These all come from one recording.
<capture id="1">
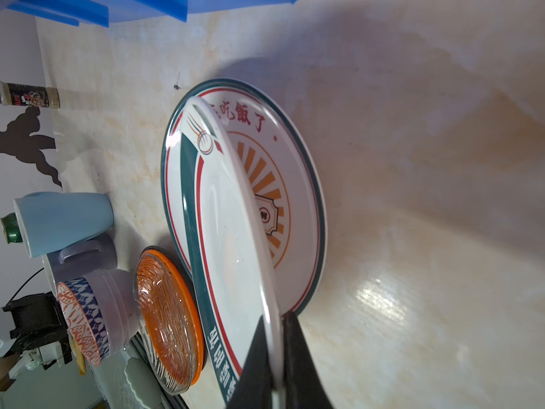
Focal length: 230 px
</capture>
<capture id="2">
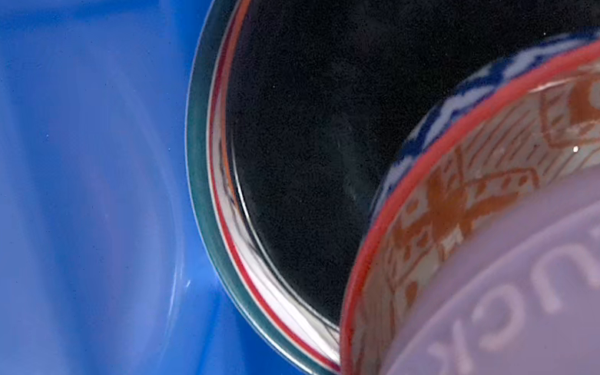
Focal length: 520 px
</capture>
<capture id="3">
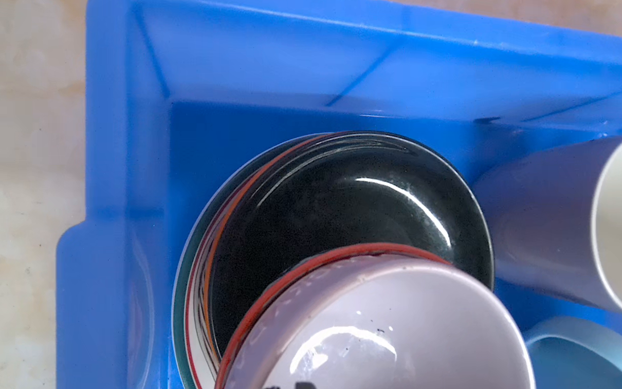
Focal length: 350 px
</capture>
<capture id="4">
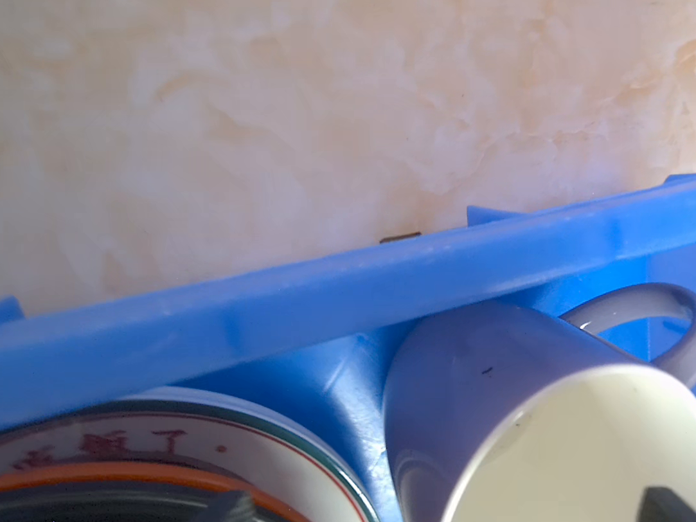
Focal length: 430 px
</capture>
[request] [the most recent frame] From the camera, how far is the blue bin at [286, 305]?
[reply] The blue bin at [286, 305] sits about 82 millimetres away.
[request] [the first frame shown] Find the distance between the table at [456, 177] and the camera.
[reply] Roughly 99 millimetres from the viewpoint.
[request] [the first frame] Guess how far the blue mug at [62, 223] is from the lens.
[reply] Approximately 346 millimetres.
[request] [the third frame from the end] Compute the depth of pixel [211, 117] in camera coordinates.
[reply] It's 133 millimetres away.
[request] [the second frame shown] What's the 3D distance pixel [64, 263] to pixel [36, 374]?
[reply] Around 18 millimetres, point to point.
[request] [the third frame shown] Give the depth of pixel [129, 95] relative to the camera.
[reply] About 107 millimetres.
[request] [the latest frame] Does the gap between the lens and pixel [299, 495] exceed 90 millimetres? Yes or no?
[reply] Yes
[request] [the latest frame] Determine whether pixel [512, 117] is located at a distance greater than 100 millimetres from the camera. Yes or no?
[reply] Yes
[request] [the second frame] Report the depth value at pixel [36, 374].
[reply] 97 millimetres, roughly.
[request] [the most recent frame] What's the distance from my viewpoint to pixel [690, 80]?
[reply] Roughly 179 millimetres from the viewpoint.
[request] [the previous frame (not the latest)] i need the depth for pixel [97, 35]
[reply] 101 millimetres.
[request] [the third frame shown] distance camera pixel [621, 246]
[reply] 216 millimetres from the camera.
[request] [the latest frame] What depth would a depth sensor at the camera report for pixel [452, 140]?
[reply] 175 millimetres or so.
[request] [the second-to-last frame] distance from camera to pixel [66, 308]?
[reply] 94 millimetres or so.
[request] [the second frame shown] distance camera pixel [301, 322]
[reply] About 144 millimetres.
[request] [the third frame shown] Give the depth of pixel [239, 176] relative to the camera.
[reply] About 155 millimetres from the camera.
